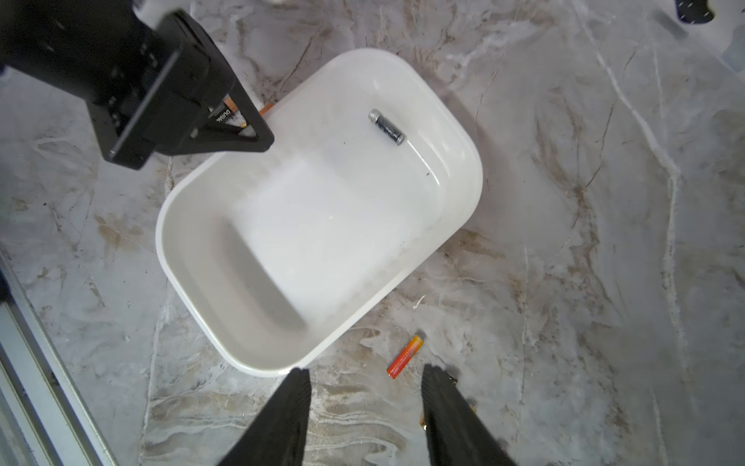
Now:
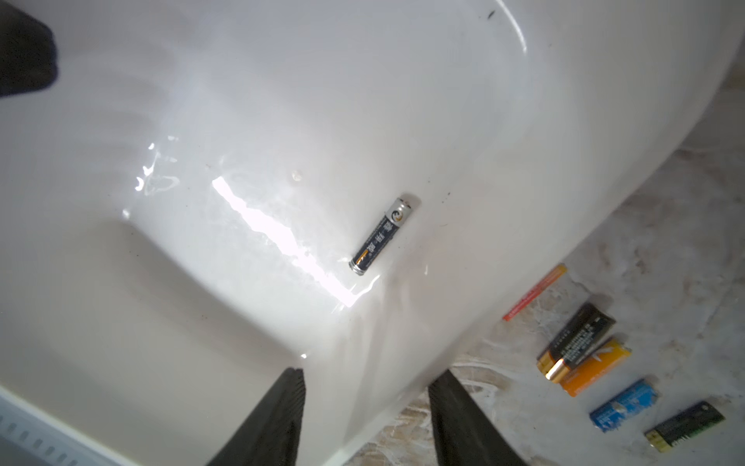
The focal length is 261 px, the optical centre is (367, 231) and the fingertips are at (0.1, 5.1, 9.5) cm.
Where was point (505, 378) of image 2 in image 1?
[401, 436]
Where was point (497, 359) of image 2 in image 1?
[394, 417]
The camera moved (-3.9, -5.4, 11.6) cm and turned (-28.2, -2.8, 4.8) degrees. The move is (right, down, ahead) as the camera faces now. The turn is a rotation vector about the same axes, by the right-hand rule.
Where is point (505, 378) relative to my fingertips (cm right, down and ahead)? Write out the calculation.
Match in image 1: (401, 436)
Lens distortion: small
With the camera's turn undone = (401, 436) rotated by (28.2, 2.8, -4.8) degrees = (415, 275)
Parallax in y = 275 - 378 = -103 px
Pixels from centre = 275 - 231 = 44 px
Depth = (focal length * move down - pixels from centre * move ahead) / parallax = (261 * (-5.4) - 44 * 11.6) / (-103) = (-1409.4 - 510.4) / (-103) = -1919.8 / (-103) = 18.6 cm
Right of the camera: about 9.9 cm
Down from the camera: about 9.8 cm
Offset = (right, down, depth) - fingertips = (9.9, 9.8, 18.6) - (0.1, 5.1, 9.5) = (9.8, 4.7, 9.1) cm
Between the fingers? no
